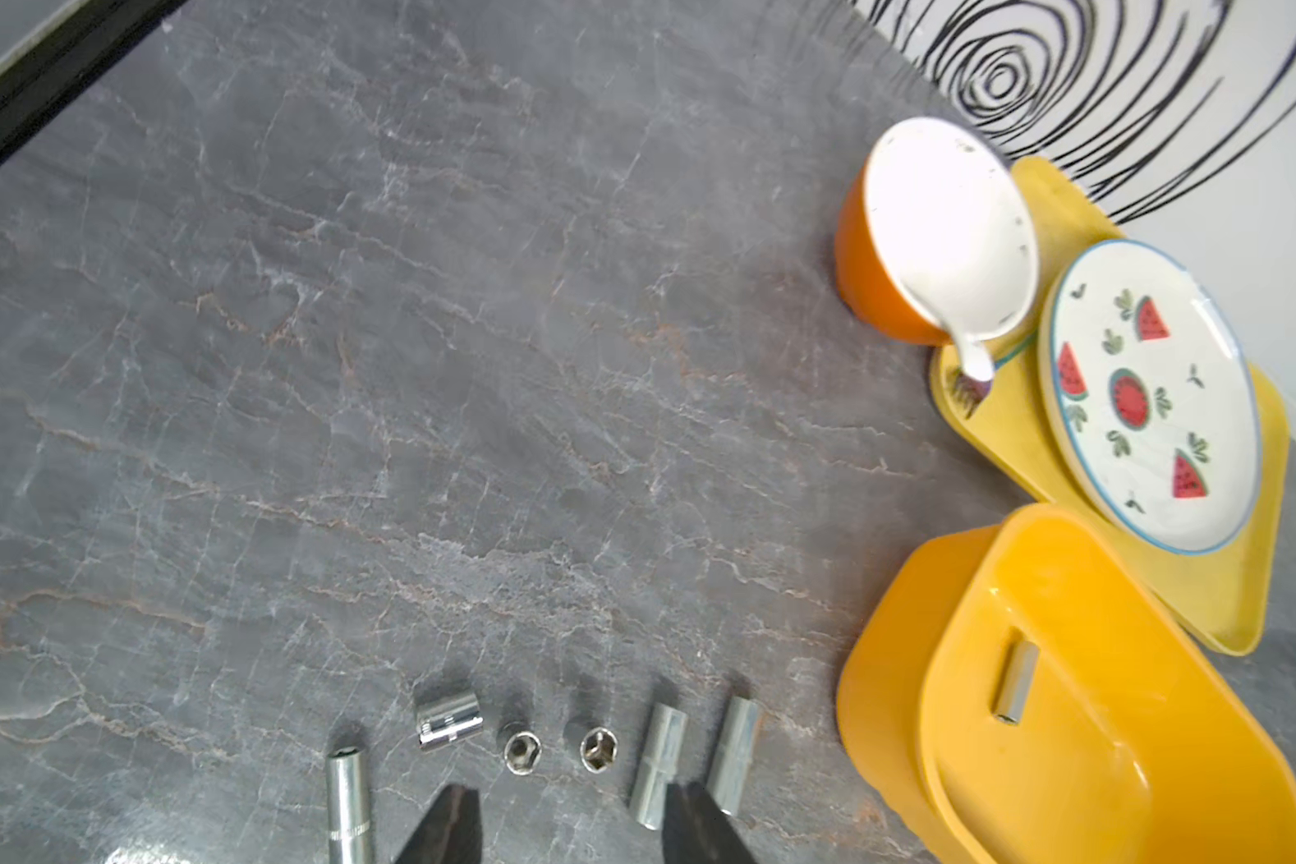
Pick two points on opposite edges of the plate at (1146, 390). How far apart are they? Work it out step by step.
Physical size ≈ 20.5 cm
Opposite edges: (1107, 242), (1191, 554)
Apparent size = √((1191 - 1107)² + (554 - 242)²) = 323 px
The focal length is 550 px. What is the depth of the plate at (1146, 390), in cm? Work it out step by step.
Depth = focal length × physical size / apparent size = 550 × 20.5 / 323 = 34.9 cm
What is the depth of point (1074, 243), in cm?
39.9
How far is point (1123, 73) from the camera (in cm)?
36.2
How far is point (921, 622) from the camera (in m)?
0.256
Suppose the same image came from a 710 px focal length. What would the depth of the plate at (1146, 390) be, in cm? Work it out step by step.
Depth = focal length × physical size / apparent size = 710 × 20.5 / 323 = 45.1 cm
